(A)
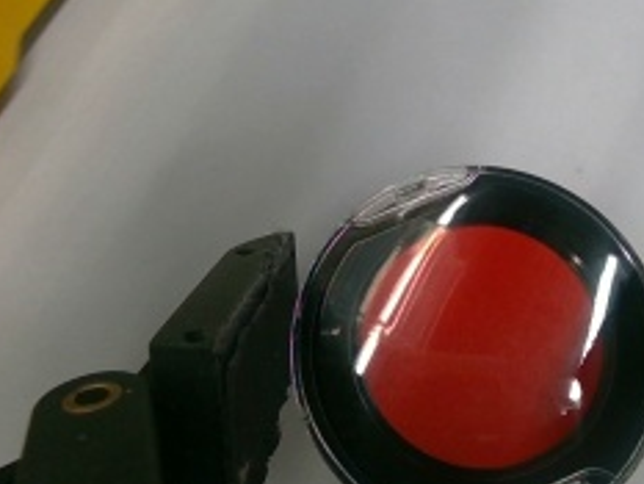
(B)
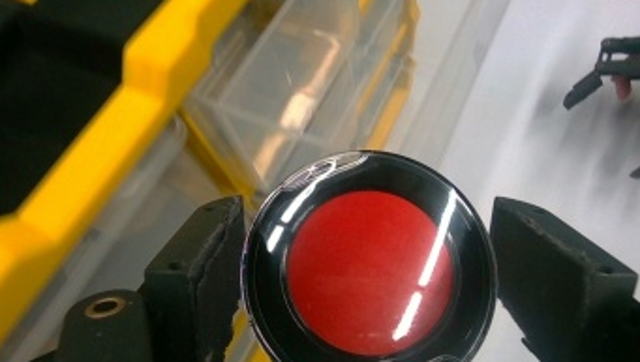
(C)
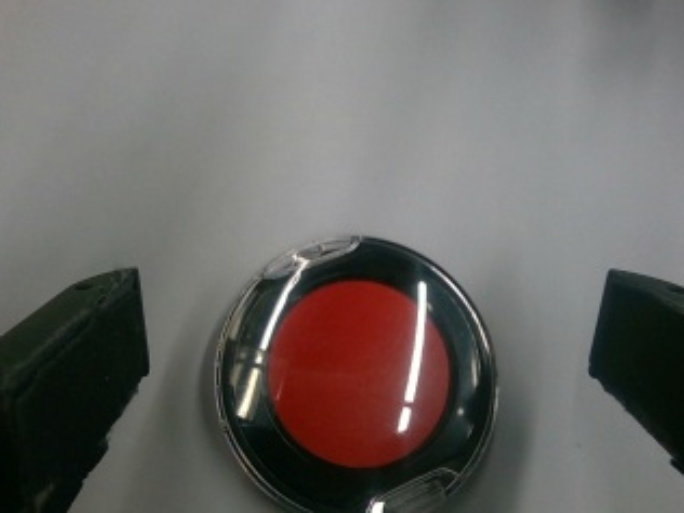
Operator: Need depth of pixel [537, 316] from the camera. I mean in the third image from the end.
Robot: 8.1 centimeters
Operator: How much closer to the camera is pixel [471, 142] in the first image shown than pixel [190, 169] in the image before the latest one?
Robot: 2.8 centimeters
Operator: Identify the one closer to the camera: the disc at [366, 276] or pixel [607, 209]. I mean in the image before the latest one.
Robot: the disc at [366, 276]
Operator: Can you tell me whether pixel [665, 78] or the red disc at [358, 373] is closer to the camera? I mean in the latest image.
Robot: the red disc at [358, 373]
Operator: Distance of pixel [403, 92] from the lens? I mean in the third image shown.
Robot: 14.5 centimeters
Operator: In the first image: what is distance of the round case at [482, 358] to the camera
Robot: 8.1 centimeters
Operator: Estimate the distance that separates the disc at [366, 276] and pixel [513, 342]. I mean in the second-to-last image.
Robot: 35.2 centimeters
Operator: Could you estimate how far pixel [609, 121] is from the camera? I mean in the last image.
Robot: 14.7 centimeters
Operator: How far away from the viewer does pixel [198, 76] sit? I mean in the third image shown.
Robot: 14.1 centimeters
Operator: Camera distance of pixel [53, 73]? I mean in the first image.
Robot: 18.5 centimeters
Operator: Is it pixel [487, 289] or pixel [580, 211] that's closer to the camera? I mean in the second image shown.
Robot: pixel [487, 289]
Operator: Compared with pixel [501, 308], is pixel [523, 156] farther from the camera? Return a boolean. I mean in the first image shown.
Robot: true
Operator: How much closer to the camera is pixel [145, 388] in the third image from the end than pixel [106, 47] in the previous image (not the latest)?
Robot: 6.5 centimeters
